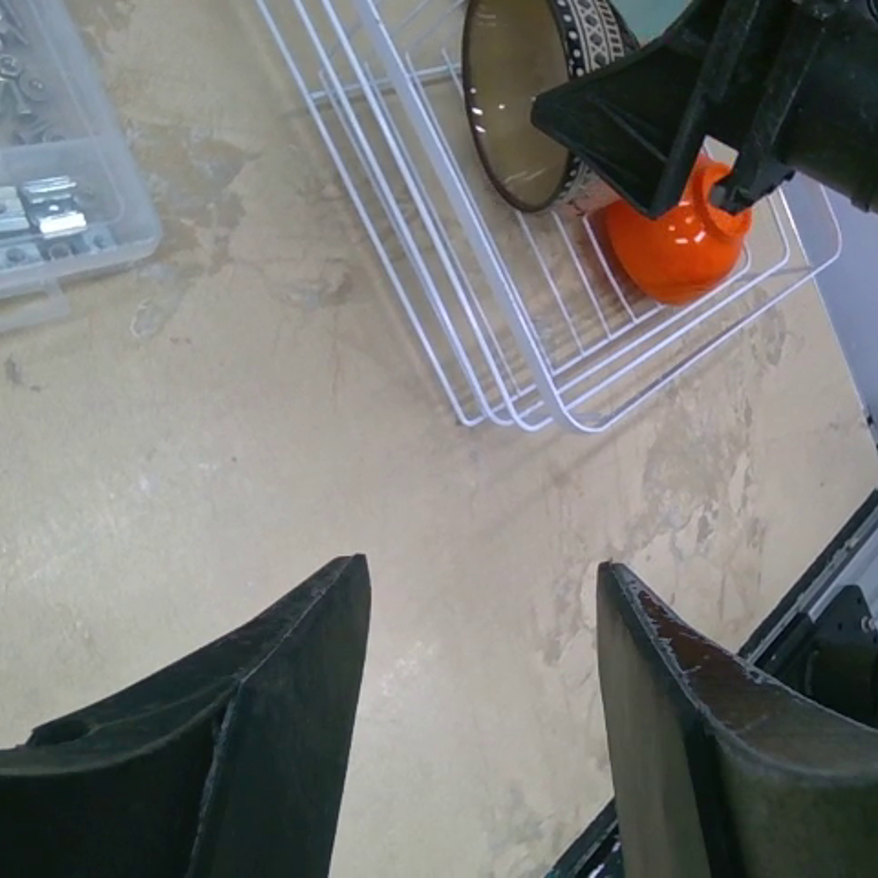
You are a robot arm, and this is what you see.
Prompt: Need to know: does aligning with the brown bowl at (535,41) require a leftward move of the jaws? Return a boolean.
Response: false

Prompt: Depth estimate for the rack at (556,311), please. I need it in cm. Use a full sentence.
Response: The camera sees the rack at (556,311) at a depth of 52.7 cm.

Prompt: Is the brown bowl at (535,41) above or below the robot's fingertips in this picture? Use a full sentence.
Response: In the picture, the brown bowl at (535,41) is above the robot's fingertips.

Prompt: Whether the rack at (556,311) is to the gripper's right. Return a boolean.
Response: true

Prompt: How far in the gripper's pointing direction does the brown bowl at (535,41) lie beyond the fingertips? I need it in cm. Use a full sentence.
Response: The forward distance from the fingertips along the approach axis to the brown bowl at (535,41) is 31.5 cm.

